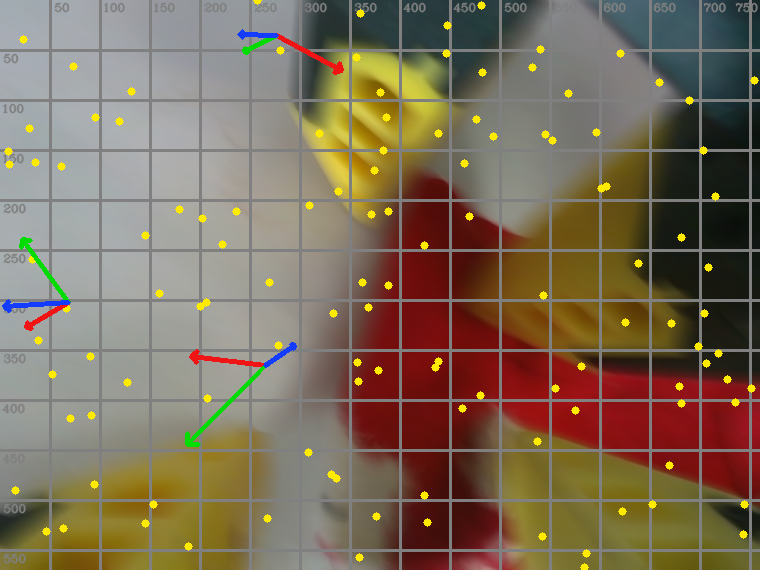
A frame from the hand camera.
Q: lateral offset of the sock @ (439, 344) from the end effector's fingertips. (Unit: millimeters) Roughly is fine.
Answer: Right: 13mm.
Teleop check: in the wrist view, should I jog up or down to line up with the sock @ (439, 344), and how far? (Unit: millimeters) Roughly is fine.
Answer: Up: 9mm.
